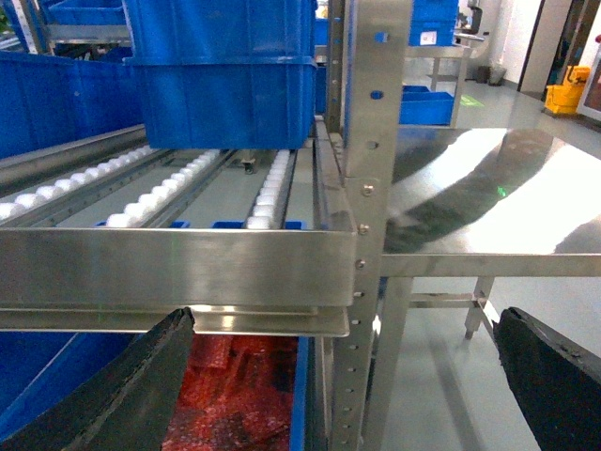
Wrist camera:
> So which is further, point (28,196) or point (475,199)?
Point (475,199).
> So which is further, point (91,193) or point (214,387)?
Point (214,387).
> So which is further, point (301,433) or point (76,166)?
Point (76,166).
